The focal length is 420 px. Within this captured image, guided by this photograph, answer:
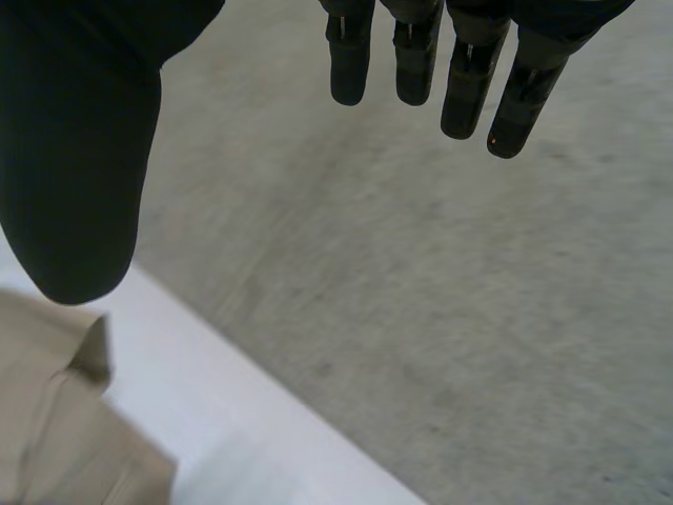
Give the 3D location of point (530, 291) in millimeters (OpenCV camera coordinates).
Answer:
(302, 66, 631)

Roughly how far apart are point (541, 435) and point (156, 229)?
745mm

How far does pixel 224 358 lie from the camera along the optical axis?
0.699 metres

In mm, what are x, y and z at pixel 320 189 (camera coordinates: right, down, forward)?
(-21, -101, 706)

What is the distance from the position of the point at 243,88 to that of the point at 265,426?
1.865 feet

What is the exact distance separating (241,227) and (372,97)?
0.318 metres

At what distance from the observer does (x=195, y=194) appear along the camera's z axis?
0.761 metres

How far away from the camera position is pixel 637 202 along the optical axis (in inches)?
23.41

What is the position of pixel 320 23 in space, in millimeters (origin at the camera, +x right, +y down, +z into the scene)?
(-21, -385, 703)

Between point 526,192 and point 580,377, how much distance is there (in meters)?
0.290

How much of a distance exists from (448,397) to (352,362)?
0.163 meters

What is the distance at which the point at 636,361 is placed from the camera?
23.57 inches

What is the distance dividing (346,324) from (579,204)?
1.328 feet

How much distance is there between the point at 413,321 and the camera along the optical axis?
673 millimetres

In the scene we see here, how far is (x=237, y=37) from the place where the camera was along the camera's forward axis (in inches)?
29.08

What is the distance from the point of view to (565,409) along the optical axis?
2.043 feet

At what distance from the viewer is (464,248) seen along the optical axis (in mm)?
653

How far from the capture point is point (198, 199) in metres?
0.759
